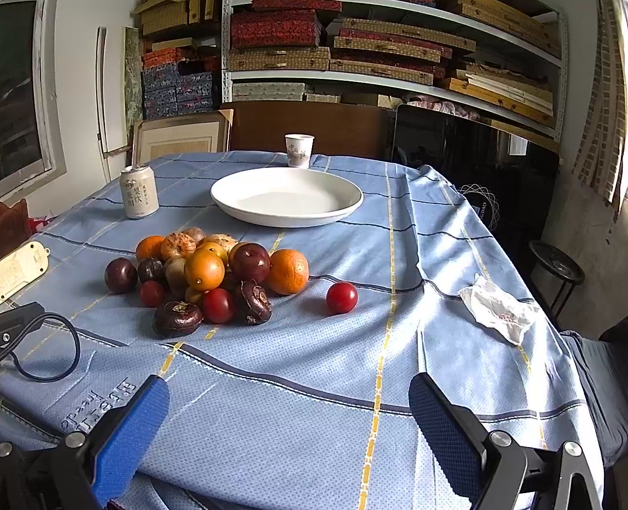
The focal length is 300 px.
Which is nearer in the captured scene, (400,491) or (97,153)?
(400,491)

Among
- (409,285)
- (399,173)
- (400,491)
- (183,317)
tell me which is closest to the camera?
(400,491)

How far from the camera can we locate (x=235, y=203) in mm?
510

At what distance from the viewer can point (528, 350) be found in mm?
244

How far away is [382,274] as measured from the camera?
0.363 m

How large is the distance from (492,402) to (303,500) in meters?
0.174

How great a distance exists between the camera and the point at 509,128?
1.265m

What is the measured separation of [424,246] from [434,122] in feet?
3.860

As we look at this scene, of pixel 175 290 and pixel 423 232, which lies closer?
pixel 175 290

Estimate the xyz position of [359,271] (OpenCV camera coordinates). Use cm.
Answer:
(5.6, 2.0, 36.4)

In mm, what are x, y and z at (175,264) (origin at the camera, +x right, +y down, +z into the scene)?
(-141, 8, 284)

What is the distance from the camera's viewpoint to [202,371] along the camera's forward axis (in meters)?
0.199

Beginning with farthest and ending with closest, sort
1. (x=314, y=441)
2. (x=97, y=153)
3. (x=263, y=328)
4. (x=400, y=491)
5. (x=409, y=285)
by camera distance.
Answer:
(x=97, y=153)
(x=409, y=285)
(x=263, y=328)
(x=314, y=441)
(x=400, y=491)

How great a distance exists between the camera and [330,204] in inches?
20.71

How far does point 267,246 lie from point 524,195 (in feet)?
5.195

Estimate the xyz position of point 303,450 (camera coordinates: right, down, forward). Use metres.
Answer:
(-0.005, 0.119, 0.155)

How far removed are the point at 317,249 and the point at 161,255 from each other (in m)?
0.201

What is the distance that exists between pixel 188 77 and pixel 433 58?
54.75 inches

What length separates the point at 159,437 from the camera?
0.142 m

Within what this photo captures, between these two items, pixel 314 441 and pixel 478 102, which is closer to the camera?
pixel 314 441

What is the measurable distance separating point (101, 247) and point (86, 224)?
0.135 metres

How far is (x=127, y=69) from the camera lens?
4.407 ft

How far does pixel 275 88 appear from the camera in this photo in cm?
147.7
